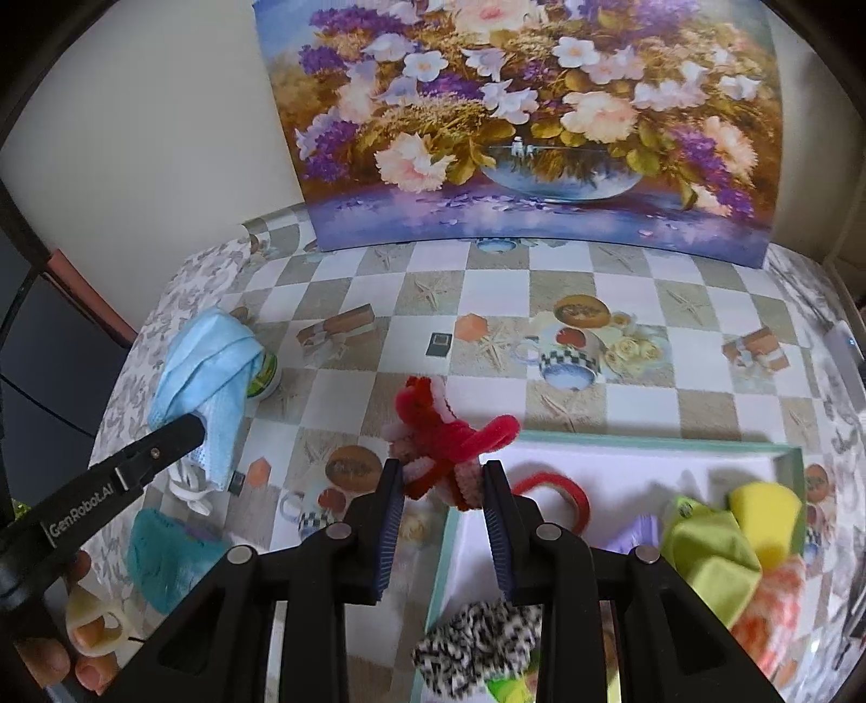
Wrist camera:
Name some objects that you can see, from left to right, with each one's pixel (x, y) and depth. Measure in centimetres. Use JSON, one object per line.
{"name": "white cable", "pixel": [184, 482], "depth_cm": 14.5}
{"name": "blue face mask", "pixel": [211, 364], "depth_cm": 13.6}
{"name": "black and white cloth", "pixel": [483, 642], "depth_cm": 15.1}
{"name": "white tray", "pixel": [623, 479], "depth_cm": 20.5}
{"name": "purple cloth", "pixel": [644, 530], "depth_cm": 14.7}

